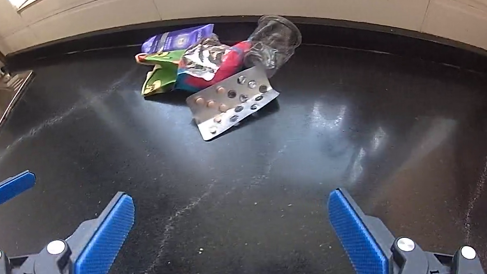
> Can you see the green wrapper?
yes
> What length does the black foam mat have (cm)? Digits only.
not found
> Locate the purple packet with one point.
(177, 37)
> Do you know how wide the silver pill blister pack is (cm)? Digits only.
6
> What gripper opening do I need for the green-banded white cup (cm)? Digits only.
not in the image
